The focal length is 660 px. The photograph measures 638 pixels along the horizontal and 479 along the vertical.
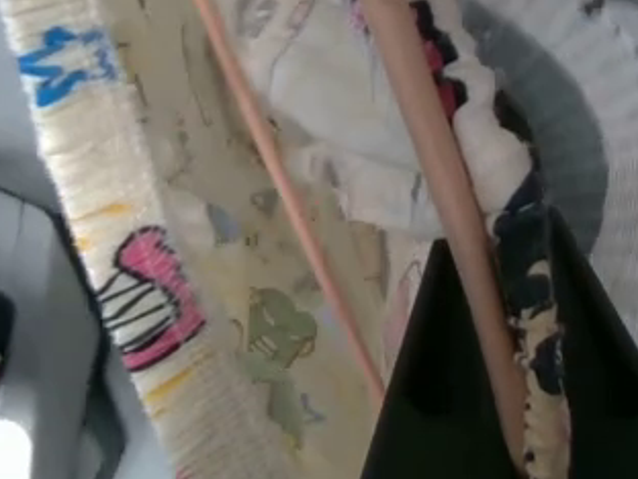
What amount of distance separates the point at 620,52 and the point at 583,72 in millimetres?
85

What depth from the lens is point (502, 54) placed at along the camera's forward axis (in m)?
0.925

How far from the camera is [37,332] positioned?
2.541 ft

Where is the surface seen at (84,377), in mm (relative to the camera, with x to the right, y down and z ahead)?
(-256, 154, 802)

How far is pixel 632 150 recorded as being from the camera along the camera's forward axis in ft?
2.736

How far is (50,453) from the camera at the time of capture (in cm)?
78.4

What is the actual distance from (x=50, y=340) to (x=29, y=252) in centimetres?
9.8

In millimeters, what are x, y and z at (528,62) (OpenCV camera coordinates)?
(301, -256, 913)

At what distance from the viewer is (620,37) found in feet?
2.474

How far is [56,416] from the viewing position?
784 millimetres

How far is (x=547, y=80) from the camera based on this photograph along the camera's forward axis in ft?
3.011

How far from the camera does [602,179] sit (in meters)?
0.901

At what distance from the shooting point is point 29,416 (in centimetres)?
77.1

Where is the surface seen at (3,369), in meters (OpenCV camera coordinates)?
(-0.333, 0.139, 0.784)
